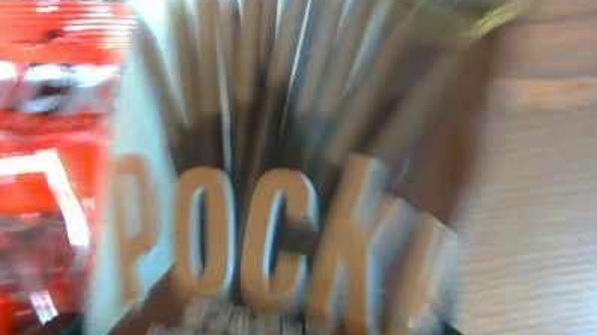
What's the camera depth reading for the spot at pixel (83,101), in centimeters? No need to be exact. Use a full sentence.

The camera is separated from the spot at pixel (83,101) by 15cm.

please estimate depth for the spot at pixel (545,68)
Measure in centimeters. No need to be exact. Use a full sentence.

In camera coordinates, the spot at pixel (545,68) has a depth of 27cm.

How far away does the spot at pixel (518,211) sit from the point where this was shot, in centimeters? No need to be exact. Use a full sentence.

Relative to the camera, the spot at pixel (518,211) sits at a depth of 28cm.

